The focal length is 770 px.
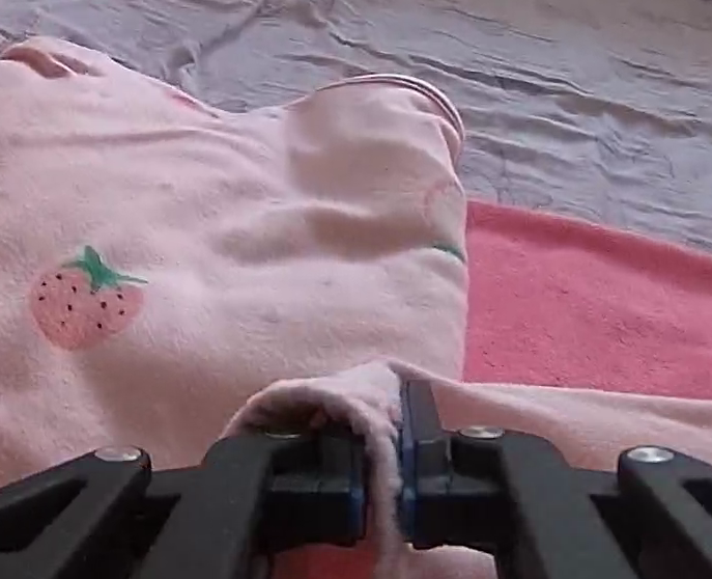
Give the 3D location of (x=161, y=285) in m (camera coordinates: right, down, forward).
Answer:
(-0.053, 0.000, 0.207)

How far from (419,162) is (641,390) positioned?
0.118 metres

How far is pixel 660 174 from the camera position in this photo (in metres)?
0.409

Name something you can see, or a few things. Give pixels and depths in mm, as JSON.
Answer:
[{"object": "pale pink strawberry-print garment", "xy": [140, 287], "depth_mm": 204}, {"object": "lilac sheet", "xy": [492, 38], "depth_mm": 501}]

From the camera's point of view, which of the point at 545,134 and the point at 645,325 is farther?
the point at 545,134

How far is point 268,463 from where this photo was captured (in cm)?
10.0

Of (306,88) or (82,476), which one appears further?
(306,88)

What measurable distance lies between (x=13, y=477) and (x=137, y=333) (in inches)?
1.96

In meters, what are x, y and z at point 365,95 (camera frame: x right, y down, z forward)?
(0.003, -0.073, 0.288)

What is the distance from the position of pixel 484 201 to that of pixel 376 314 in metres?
0.145

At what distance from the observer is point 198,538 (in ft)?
0.253

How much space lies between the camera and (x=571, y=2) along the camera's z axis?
599mm

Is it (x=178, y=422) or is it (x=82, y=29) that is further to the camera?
(x=82, y=29)

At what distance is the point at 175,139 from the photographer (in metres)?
0.259

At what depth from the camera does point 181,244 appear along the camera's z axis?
0.223 m

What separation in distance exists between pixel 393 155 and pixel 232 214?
0.059m

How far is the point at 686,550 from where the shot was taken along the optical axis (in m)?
0.073

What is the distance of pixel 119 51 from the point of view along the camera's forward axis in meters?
0.398
